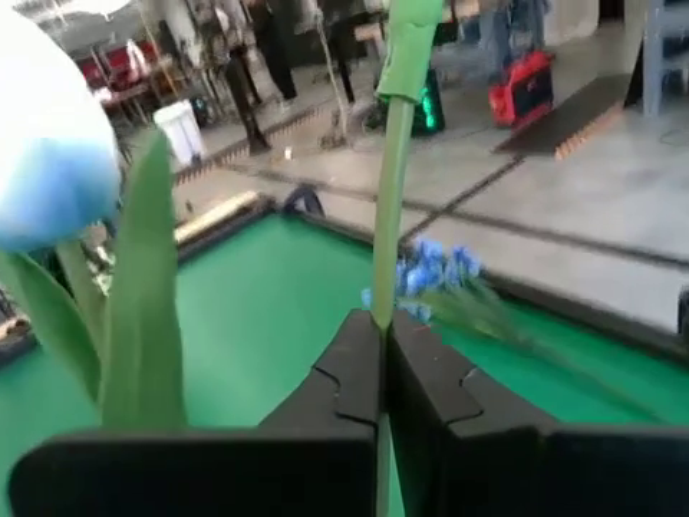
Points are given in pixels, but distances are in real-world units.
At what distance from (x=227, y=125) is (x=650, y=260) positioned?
491.2cm

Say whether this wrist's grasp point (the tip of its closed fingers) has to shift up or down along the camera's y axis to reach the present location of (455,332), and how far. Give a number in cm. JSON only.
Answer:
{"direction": "down", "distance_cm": 5.4}

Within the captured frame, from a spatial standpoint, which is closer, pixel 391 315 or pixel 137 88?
pixel 391 315

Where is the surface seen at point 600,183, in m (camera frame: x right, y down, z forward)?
(1.207, -0.356, 2.237)

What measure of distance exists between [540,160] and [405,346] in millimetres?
2813

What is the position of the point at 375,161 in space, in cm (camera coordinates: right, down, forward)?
(22.3, -71.7, 345.6)

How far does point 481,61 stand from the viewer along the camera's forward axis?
3.160 m

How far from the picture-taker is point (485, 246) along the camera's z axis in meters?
2.096

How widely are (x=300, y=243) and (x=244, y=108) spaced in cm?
419.8

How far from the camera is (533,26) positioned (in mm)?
3202

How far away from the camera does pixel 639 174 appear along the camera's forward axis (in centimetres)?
219.3

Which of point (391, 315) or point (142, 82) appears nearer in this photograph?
point (391, 315)

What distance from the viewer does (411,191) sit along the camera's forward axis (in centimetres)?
283.0

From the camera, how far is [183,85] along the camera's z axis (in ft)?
17.492

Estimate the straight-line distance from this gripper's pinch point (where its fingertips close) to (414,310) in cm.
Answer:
38.7

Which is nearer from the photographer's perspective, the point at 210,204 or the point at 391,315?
the point at 391,315

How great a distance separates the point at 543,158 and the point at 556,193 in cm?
43.4

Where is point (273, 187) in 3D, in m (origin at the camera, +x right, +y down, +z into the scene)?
(-0.567, -0.563, 3.674)

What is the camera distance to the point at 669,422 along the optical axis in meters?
0.321

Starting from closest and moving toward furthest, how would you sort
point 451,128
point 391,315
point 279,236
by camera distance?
point 391,315 < point 279,236 < point 451,128

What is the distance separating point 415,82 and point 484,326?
380mm

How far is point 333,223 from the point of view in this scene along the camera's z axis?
731 mm

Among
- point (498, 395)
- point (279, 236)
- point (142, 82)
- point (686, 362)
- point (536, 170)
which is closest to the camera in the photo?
point (498, 395)

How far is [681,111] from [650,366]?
2.849m

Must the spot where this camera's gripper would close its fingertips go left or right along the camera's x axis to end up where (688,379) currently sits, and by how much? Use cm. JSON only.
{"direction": "right", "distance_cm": 24.1}

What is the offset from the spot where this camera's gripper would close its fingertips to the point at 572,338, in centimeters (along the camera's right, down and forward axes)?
(19.0, 5.1, 29.9)

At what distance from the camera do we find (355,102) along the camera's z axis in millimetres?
4546
